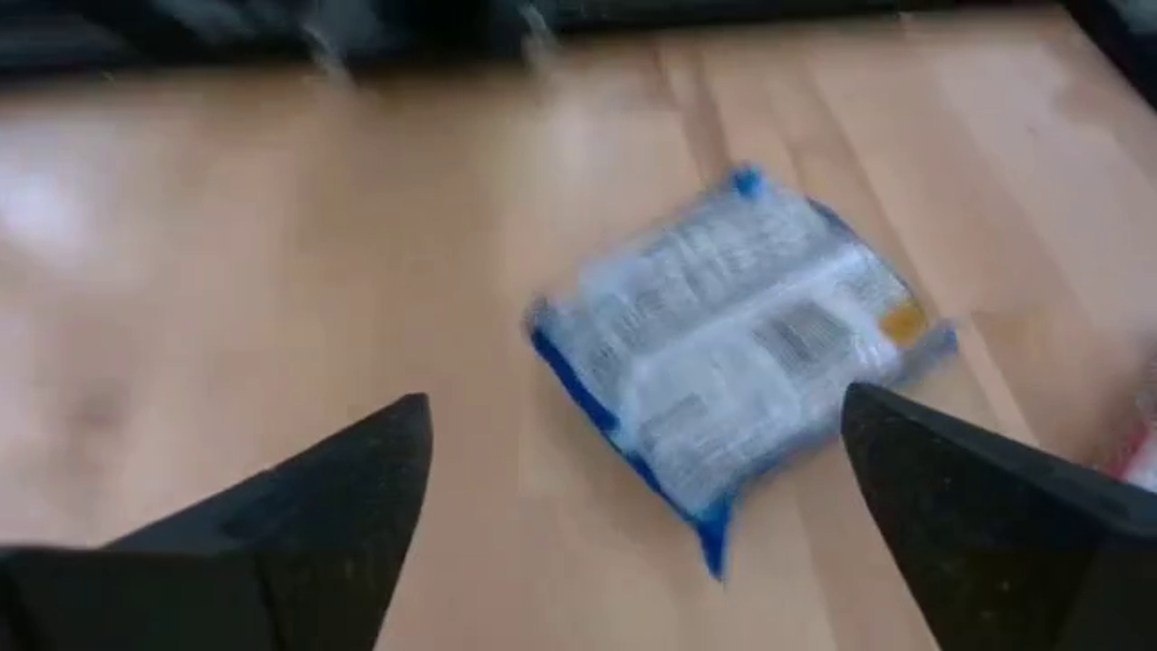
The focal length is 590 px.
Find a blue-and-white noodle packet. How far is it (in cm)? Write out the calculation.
Pixel: (709, 335)
Endpoints: (628, 243), (821, 440)
Apparent size = √((821 - 628)² + (440 - 243)²) = 276 px
Real size ≈ 9.3 cm
Depth = focal length · real size / apparent size = 590 · 9.3 / 276 = 19.9 cm
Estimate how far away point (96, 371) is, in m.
0.220
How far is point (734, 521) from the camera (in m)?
0.194
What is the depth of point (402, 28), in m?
0.292
